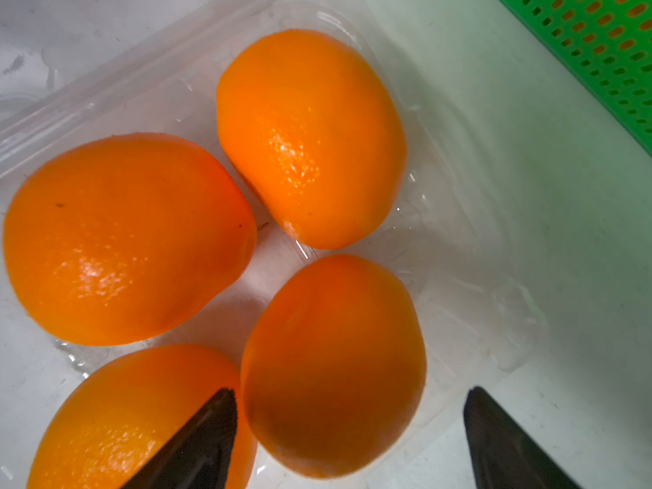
- TCP lateral offset to the container near (9, 377): Left by 0.168 meters.
- the orange near (311, 129) horizontal offset from tool tip: Left by 0.013 meters.
